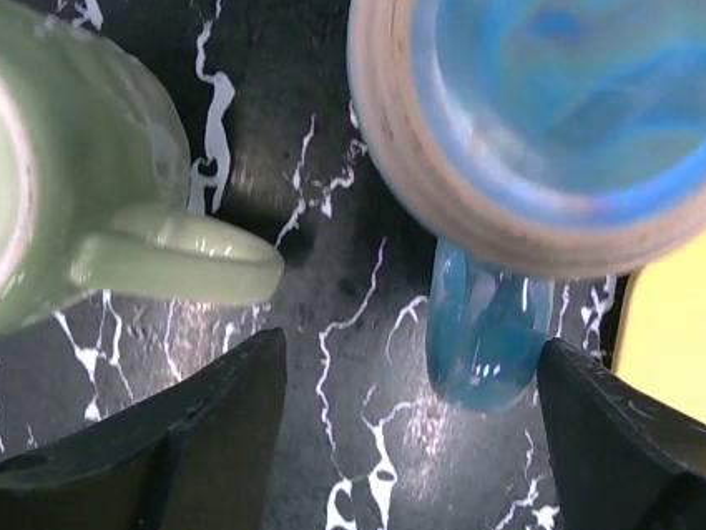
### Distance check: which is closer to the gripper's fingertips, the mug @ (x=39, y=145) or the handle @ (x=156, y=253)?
The handle

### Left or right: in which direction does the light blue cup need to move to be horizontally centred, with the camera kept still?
Left

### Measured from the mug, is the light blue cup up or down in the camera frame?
Up

